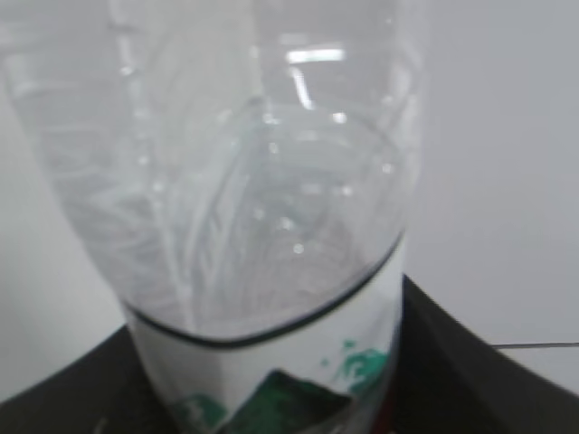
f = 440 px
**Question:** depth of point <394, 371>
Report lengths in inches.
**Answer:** about 3.9 in

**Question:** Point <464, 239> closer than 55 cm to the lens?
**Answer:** yes

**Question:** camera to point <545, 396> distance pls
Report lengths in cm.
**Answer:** about 6.4 cm

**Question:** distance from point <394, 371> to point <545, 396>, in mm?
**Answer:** about 38 mm

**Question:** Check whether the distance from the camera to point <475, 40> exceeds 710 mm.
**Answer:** no

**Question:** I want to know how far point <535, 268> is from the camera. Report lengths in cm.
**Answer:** about 36.3 cm

